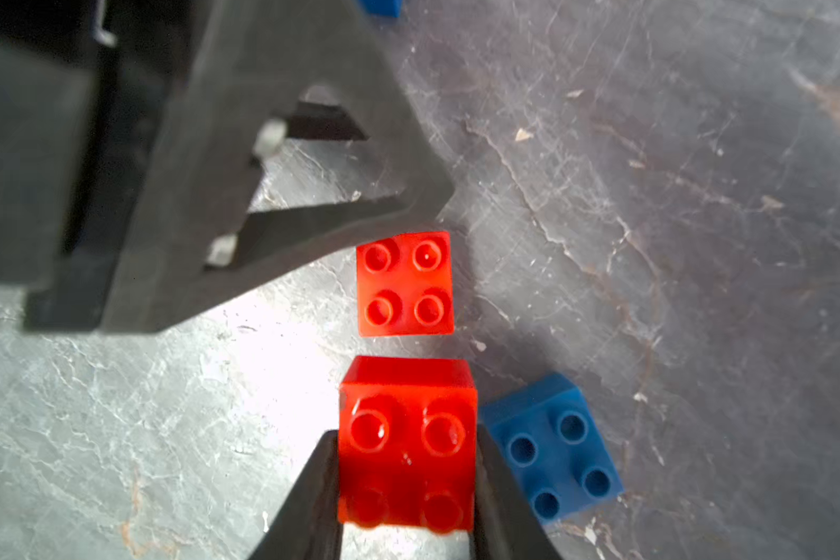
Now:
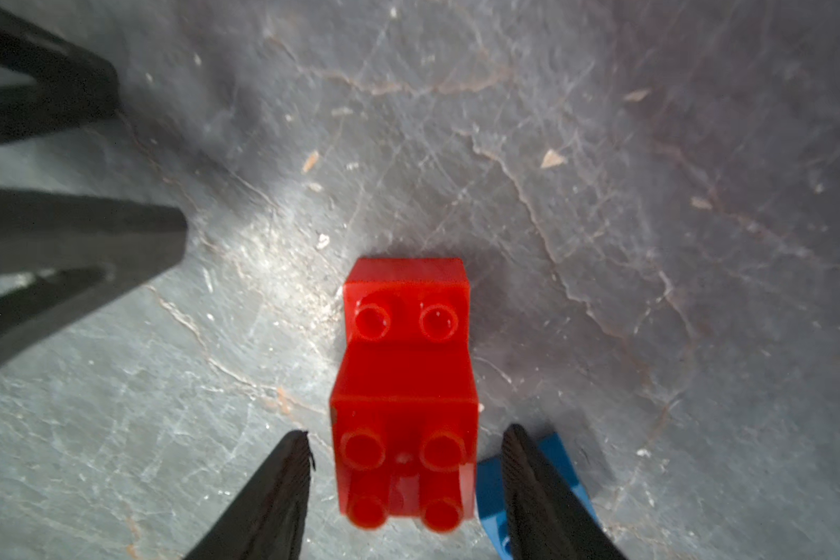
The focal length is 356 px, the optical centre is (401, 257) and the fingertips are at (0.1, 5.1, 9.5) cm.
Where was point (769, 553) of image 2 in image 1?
[804, 534]
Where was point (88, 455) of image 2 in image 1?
[118, 402]
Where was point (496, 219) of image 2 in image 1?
[485, 178]
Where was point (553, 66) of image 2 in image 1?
[516, 77]
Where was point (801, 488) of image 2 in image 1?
[806, 440]
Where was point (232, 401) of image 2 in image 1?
[264, 342]
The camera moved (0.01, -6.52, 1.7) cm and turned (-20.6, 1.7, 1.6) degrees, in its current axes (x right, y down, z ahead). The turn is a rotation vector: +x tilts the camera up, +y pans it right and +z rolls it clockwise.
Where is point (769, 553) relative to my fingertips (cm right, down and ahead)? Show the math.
Same point in image 1: (804, 534)
Lens distortion: small
With the camera's turn undone = (804, 534) rotated by (20.6, -1.7, -1.6) degrees = (722, 355)
Parallax in y = 355 - 553 = -198 px
Pixels from centre = 355 - 257 = 98 px
Depth = (focal length * move down - pixels from centre * move ahead) / parallax = (356 * (-6.52) - 98 * 1.7) / (-198) = (-2321.12 - 166.6) / (-198) = -2487.72 / (-198) = 12.6 cm
Right of the camera ≈ 13.1 cm
Down from the camera ≈ 9.8 cm
Offset = (right, down, depth) - fingertips = (13.1, 9.8, 12.6) - (0.1, 5.1, 9.5) = (13.0, 4.7, 3.1) cm
Between the fingers? no
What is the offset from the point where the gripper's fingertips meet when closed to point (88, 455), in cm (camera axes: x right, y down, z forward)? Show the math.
Same point in image 1: (118, 402)
Lens distortion: small
With the camera's turn undone = (118, 402) rotated by (20.6, -1.7, -1.6) degrees = (126, 276)
Parallax in y = 276 - 455 = -179 px
Pixels from centre = 276 - 257 = 19 px
Depth = (focal length * move down - pixels from centre * move ahead) / parallax = (356 * (-6.52) - 19 * 1.7) / (-179) = (-2321.12 - 32.3) / (-179) = -2353.42 / (-179) = 13.1 cm
Right of the camera ≈ -11.5 cm
Down from the camera ≈ 6.8 cm
Offset = (right, down, depth) - fingertips = (-11.5, 6.8, 13.1) - (0.1, 5.1, 9.5) = (-11.6, 1.7, 3.6) cm
Between the fingers? no
